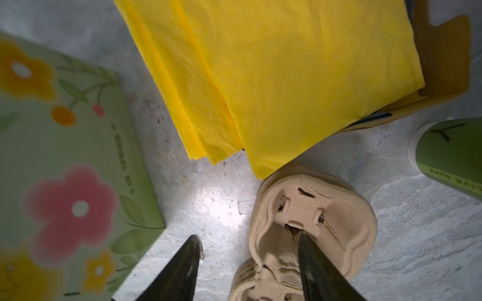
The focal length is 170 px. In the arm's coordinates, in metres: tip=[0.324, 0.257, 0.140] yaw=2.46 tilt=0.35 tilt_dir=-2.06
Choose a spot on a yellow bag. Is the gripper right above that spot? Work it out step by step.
Yellow bag: at (268, 72)
Going straight down, the gripper lands at: (253, 175)
Error right in the image ≈ 0.016 m
Error up in the image ≈ 0.104 m
Image right, in the arm's axes = (cos(yaw), sin(yaw)) = (cos(2.46), sin(2.46)) = (-0.777, 0.630)
Image up, in the arm's axes = (-sin(yaw), cos(yaw)) = (-0.630, -0.777)
Move = error right × image right + error up × image up = 0.016 × (-0.777, 0.630) + 0.104 × (-0.630, -0.777) = (-0.078, -0.071) m
Target = tip + move = (0.324, 0.257) + (-0.078, -0.071) = (0.246, 0.186) m
Length of the move = √((-0.078)² + (-0.071)²) = 0.105 m
Lined up (within 0.02 m)? 0.105 ≥ 0.02, so no
